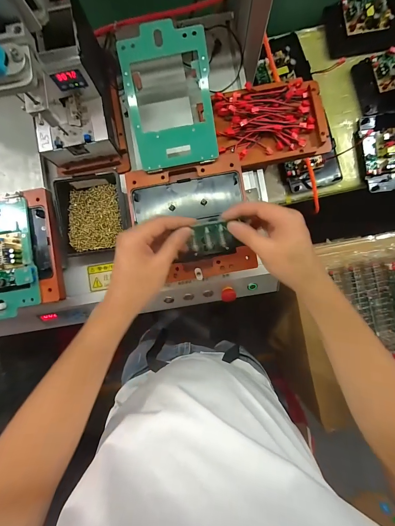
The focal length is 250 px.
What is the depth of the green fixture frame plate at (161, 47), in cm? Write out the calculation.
Opposite edges: (158, 20), (185, 165)
Real span ≈ 23.3 cm
Span in pixels = √((185 - 158)² + (165 - 20)²) = 147 px
Distance from the camera = focal length · real span / span in pixels = 250 · 23.3 / 147 = 39.6 cm
